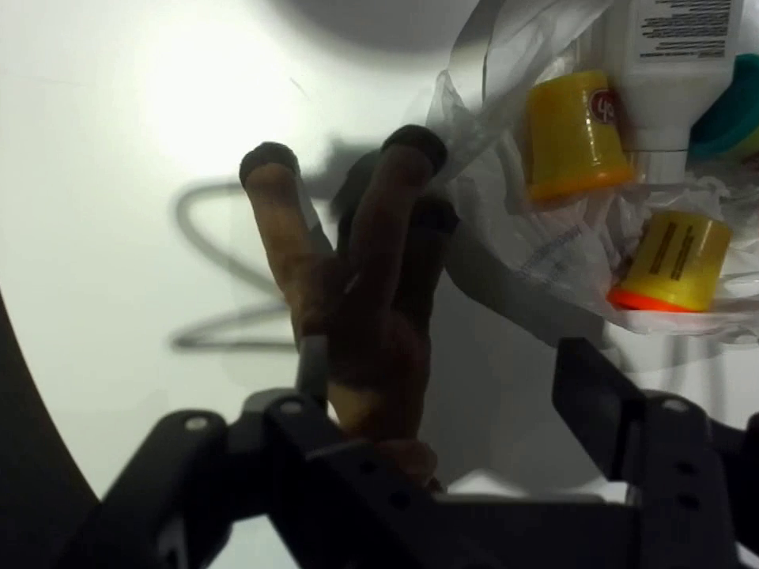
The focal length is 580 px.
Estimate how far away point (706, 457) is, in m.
0.097
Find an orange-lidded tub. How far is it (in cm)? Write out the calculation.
Location: (676, 257)
Endpoints: (657, 311), (684, 211)
Span in pixels = sqrt((684 - 657)^2 + (311 - 211)^2) = 104 px
Physical span: about 5.5 cm
Distance from the camera = focal length * physical span / span in pixels = 580 * 5.5 / 104 = 30.7 cm
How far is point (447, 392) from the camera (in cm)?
36.5
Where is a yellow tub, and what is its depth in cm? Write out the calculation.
Location: (573, 134)
Endpoints: (555, 77), (583, 193)
Span in pixels = sqrt((583 - 555)^2 + (193 - 77)^2) = 119 px
Physical span: about 5.9 cm
Distance from the camera = focal length * physical span / span in pixels = 580 * 5.9 / 119 = 28.8 cm
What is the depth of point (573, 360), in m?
0.152
